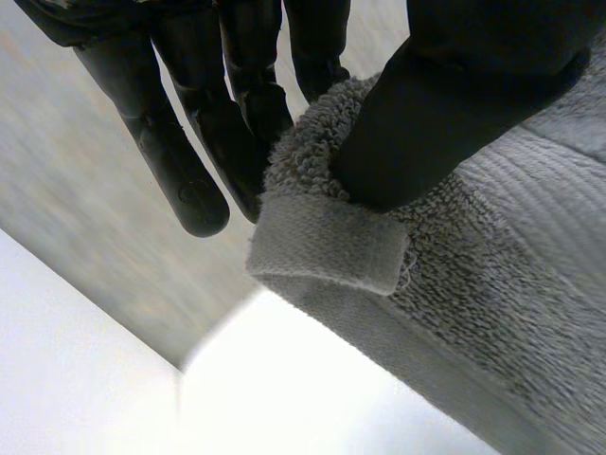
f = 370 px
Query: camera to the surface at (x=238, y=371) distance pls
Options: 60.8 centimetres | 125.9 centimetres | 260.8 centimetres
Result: 60.8 centimetres
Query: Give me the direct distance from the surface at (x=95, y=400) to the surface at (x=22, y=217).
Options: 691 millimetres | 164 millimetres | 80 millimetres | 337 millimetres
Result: 337 millimetres
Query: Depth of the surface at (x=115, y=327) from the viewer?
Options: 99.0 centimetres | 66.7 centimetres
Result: 66.7 centimetres
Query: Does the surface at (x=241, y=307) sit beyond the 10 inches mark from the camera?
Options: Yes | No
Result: Yes
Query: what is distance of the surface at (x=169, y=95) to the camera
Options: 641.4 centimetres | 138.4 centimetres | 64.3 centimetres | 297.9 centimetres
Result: 64.3 centimetres
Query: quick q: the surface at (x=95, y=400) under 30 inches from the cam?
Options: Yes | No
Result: Yes
